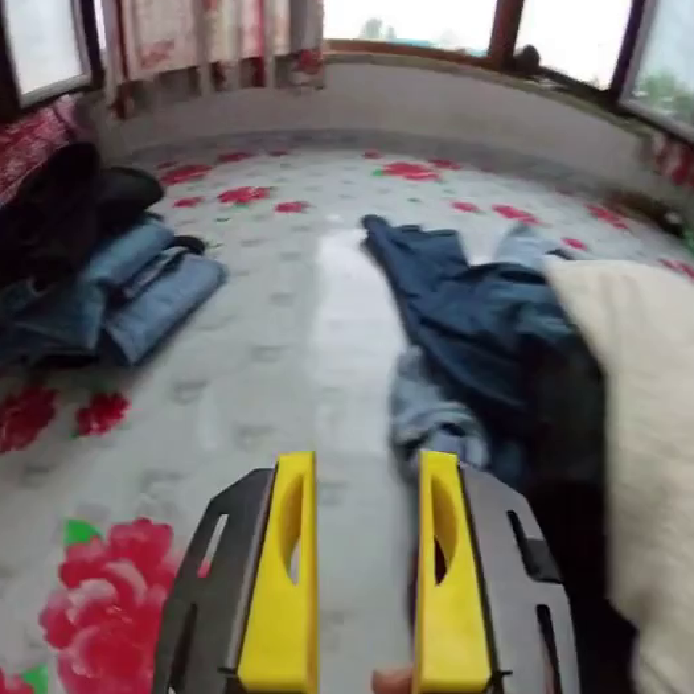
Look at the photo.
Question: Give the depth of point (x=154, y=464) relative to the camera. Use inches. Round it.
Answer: approximately 15 inches

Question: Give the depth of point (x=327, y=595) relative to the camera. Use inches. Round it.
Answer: approximately 11 inches

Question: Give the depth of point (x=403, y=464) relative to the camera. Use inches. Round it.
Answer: approximately 15 inches

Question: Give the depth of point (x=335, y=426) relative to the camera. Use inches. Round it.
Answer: approximately 17 inches

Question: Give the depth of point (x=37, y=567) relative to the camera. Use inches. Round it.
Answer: approximately 11 inches

